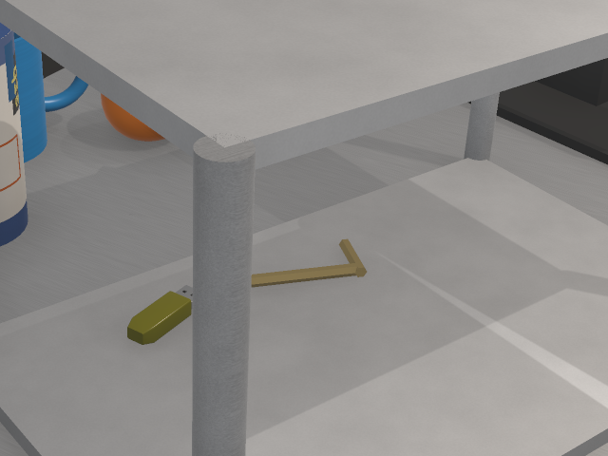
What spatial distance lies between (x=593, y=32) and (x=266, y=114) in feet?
0.438

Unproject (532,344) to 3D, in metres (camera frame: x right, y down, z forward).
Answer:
(0.114, 0.058, 0.596)

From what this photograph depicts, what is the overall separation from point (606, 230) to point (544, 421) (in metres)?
0.188

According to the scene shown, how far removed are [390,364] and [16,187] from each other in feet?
0.777

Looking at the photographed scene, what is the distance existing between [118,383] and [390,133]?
12.98 inches

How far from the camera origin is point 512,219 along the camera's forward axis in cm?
70.2

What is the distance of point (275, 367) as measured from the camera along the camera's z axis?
0.569 m

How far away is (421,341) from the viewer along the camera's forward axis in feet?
1.945

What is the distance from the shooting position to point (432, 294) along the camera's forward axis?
62.9 centimetres

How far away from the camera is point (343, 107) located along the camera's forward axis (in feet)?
1.128

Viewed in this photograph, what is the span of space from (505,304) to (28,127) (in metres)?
0.320

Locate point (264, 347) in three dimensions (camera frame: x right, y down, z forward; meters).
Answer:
(-0.019, 0.058, 0.582)

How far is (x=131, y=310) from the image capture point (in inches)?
23.76

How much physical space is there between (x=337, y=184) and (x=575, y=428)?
260mm

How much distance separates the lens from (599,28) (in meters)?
0.410

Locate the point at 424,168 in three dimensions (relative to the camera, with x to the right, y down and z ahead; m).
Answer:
(0.078, -0.039, 0.773)

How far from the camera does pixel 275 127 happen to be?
1.084 feet

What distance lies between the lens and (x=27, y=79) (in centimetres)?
72.9
